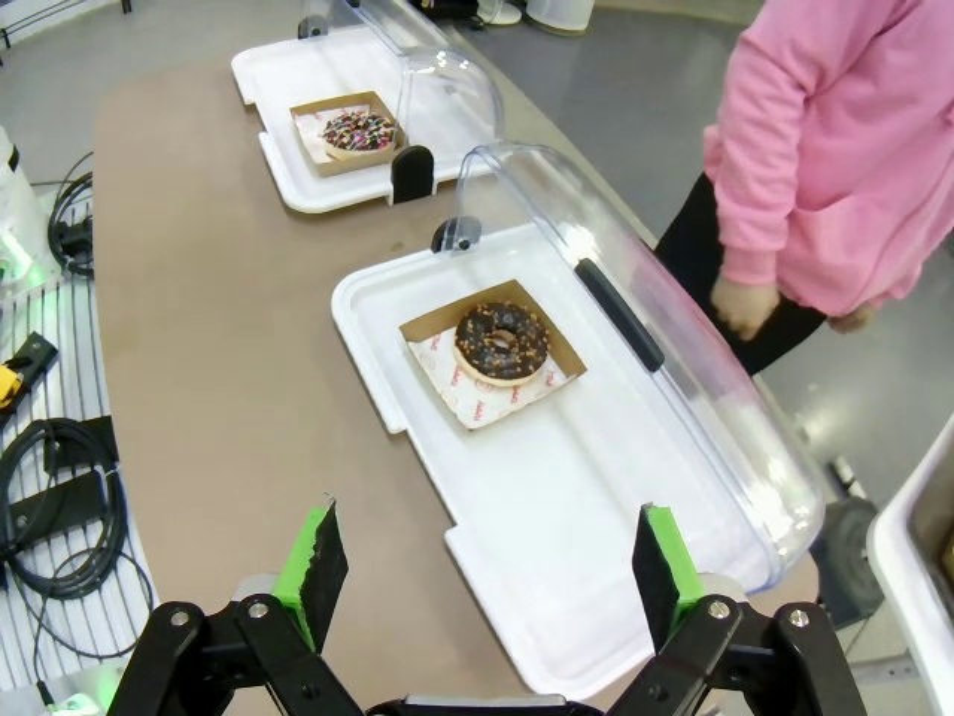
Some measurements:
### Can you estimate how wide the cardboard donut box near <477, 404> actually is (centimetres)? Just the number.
14.0

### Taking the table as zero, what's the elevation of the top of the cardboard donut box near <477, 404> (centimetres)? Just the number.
2.8

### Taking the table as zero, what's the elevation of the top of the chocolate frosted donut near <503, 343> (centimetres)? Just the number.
3.5

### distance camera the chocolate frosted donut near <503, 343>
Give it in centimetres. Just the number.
52.5

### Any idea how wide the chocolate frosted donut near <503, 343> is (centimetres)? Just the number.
9.0

